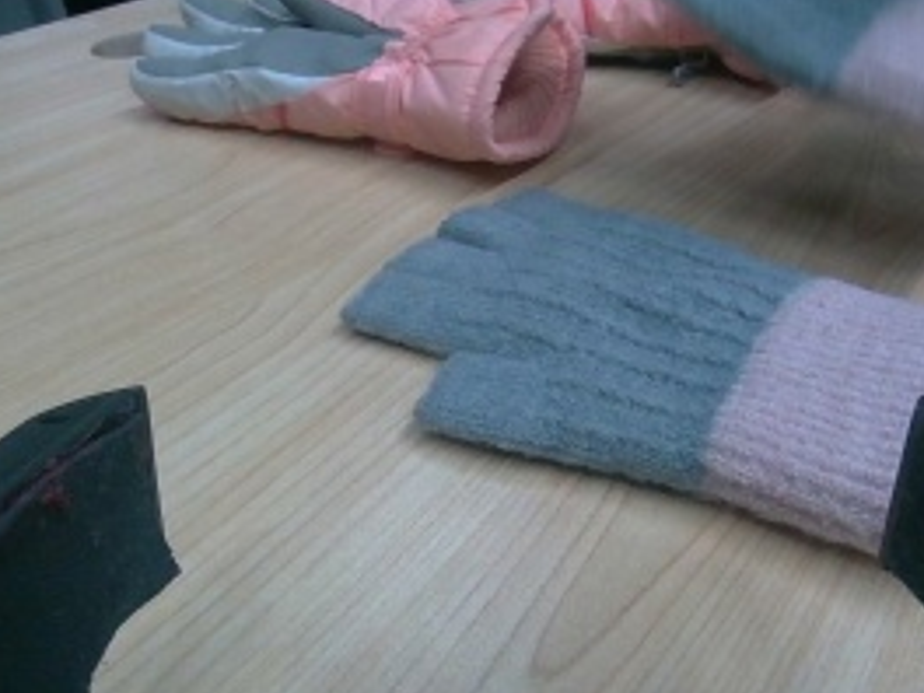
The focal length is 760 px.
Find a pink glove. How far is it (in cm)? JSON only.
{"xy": [428, 71], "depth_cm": 26.8}
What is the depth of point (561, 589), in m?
0.148
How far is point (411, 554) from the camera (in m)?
0.155
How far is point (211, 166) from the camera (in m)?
0.299
